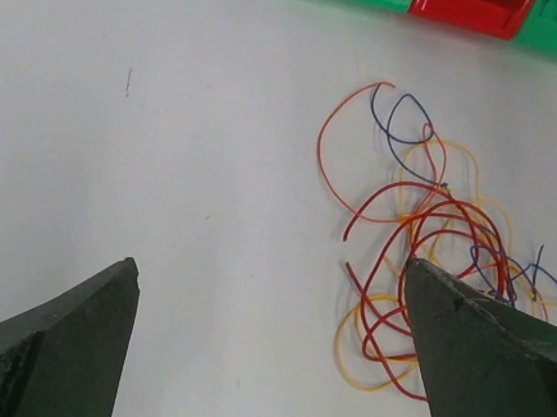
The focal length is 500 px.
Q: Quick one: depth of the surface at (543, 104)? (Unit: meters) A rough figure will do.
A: 0.53 meters
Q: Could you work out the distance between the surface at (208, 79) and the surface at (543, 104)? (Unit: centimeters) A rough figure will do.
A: 36 centimeters
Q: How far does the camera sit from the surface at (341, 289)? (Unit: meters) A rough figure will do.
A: 0.40 meters
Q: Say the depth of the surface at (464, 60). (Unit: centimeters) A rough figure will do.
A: 51 centimeters
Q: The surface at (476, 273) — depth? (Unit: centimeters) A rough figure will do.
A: 45 centimeters
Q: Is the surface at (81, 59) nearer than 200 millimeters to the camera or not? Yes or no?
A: No
